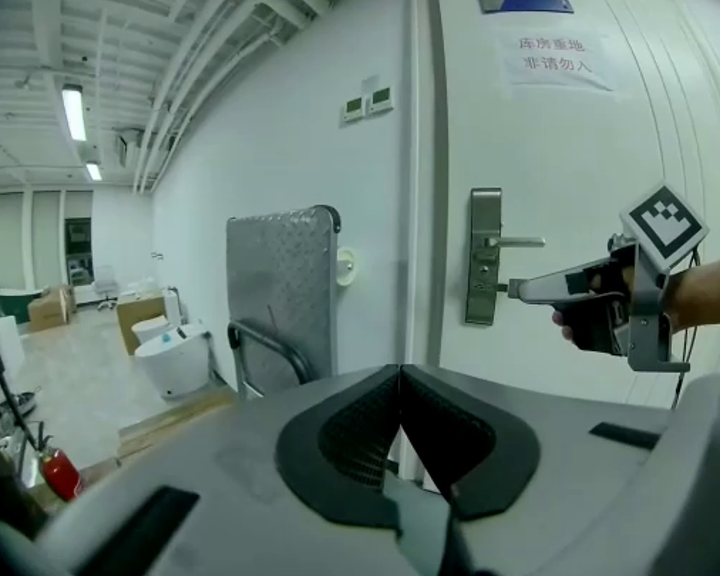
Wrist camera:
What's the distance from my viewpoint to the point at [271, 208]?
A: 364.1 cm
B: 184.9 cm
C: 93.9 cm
C
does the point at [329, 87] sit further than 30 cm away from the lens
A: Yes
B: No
A
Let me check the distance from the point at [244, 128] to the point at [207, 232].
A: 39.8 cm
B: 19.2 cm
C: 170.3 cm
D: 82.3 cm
D
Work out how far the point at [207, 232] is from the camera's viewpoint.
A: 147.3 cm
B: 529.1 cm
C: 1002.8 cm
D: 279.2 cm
A
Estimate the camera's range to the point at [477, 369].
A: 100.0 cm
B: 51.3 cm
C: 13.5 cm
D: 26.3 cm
B
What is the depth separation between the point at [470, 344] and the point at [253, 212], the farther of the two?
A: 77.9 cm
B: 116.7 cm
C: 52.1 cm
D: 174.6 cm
C
